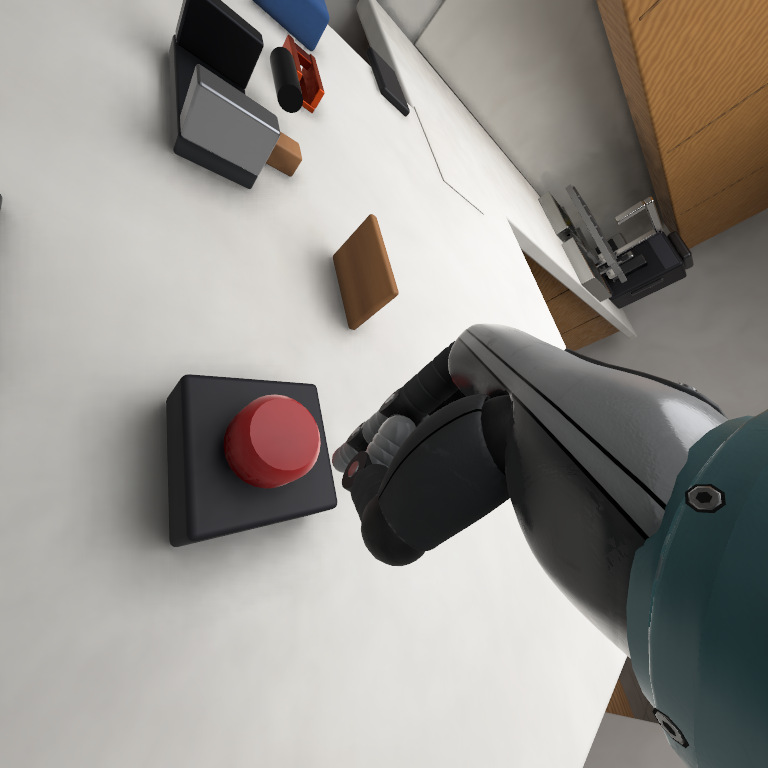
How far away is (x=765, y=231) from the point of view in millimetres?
2667

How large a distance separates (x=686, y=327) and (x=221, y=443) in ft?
12.98

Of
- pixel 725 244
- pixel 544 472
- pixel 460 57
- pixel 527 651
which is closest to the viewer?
pixel 544 472

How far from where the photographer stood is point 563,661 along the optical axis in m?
0.38

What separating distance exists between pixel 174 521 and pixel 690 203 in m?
3.04

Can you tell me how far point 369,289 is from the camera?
339mm

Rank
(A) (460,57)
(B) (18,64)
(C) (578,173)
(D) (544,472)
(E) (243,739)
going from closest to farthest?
(D) (544,472), (E) (243,739), (B) (18,64), (A) (460,57), (C) (578,173)

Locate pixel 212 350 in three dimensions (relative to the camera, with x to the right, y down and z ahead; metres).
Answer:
(-0.127, -0.025, 0.247)

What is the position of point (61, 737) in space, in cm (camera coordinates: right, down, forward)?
(-13.2, 14.5, 13.7)

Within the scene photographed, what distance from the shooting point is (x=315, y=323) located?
0.33 meters

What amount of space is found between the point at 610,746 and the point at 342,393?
2279 millimetres

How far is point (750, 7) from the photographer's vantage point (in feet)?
3.78

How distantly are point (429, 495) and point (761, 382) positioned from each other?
3896mm

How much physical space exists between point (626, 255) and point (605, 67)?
4.110 feet

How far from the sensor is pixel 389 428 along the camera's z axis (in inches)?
5.35

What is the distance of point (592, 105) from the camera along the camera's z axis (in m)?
1.68

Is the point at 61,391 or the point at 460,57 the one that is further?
the point at 460,57

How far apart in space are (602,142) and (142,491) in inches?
102.92

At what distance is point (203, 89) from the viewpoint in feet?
0.84

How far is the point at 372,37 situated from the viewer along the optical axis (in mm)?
1063

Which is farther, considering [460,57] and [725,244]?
[725,244]

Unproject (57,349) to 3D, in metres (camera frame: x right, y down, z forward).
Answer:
(-0.182, -0.019, 0.186)

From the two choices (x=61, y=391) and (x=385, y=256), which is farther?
(x=385, y=256)
